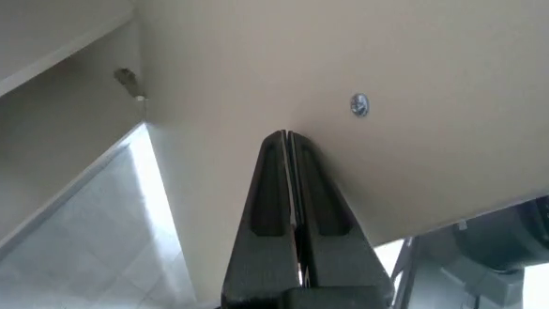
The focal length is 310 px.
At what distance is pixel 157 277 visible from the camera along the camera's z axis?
25.63 inches

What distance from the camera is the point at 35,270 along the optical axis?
0.56 metres

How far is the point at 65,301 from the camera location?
563 mm

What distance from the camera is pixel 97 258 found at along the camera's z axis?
0.60 meters

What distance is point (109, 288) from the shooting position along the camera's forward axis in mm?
601

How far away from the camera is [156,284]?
2.125 feet

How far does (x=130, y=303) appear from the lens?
616mm

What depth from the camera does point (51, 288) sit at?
563 millimetres

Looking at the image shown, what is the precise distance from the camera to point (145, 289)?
635 mm
